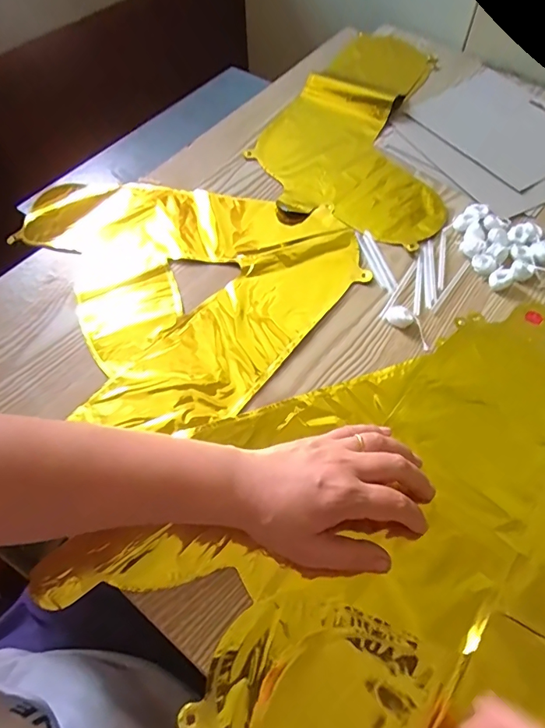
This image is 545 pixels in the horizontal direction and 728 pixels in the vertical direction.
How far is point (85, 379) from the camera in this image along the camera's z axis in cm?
39.3

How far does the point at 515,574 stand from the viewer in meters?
0.31

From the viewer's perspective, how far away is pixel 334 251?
1.588ft

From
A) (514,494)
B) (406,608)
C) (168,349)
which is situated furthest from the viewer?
(168,349)

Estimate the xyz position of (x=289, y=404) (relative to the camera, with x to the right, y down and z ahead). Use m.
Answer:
(0.014, 0.034, 0.387)

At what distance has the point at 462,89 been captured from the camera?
650 mm

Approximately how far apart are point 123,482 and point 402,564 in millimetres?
199

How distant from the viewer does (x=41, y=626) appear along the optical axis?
0.44 metres

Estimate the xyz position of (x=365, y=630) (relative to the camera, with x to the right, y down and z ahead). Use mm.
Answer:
(60, 173, 297)

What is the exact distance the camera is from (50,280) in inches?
18.11

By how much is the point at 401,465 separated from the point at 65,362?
29.8 cm

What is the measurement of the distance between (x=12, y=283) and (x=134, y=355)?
16.3 centimetres

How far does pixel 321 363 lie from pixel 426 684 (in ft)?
0.79

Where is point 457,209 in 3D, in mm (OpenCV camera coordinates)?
(210, -175, 518)

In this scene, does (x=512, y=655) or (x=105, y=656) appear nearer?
(x=512, y=655)

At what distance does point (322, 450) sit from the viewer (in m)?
0.32

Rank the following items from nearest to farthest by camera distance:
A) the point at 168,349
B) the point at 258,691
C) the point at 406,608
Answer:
the point at 258,691
the point at 406,608
the point at 168,349

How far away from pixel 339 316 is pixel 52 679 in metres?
0.40

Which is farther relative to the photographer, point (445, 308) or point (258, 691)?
point (445, 308)

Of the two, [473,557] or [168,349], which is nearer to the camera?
[473,557]

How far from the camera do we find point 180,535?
0.33 meters

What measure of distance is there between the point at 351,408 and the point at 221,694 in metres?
0.22

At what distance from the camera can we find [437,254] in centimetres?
48.2
